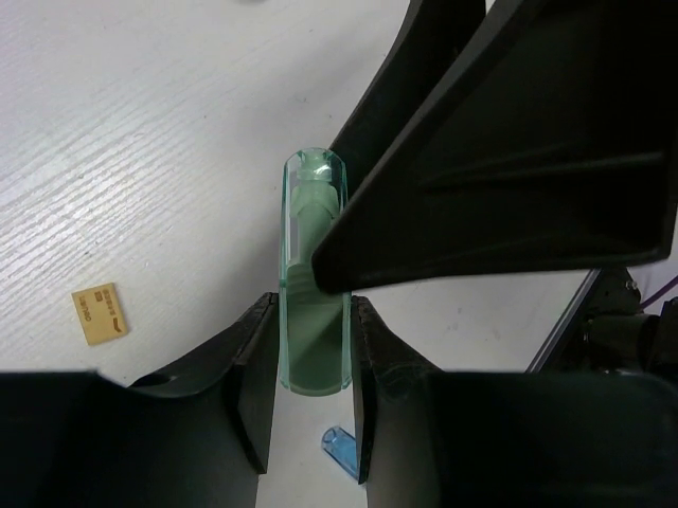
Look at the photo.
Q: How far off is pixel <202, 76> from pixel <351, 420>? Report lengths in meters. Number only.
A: 0.276
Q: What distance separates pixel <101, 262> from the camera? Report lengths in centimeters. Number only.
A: 25.3
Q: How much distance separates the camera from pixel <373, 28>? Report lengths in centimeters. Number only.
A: 35.1
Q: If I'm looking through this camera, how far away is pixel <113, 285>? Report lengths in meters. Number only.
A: 0.255
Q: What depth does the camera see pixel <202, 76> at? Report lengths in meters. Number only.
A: 0.285
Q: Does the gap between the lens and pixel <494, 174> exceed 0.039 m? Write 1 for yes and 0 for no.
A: 1
